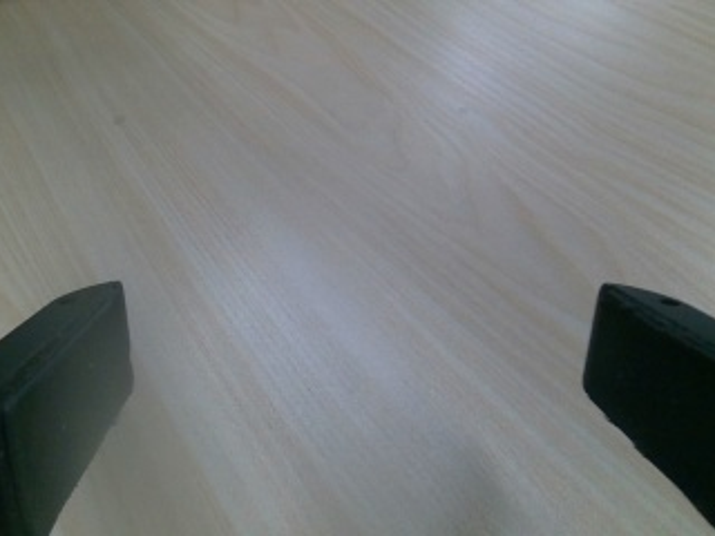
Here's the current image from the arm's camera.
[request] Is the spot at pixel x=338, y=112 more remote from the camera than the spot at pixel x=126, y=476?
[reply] yes
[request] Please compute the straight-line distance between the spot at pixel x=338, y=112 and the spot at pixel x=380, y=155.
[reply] Roughly 34 mm.
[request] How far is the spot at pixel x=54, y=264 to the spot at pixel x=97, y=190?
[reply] I'd say 38 mm.
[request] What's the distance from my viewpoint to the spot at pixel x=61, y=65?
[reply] 245 mm from the camera.
